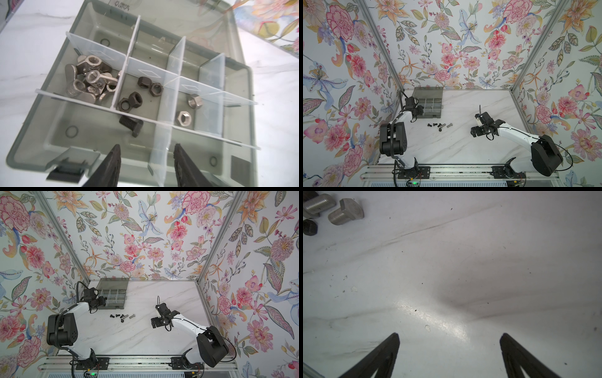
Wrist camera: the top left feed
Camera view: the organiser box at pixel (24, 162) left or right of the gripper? I'm going with left.
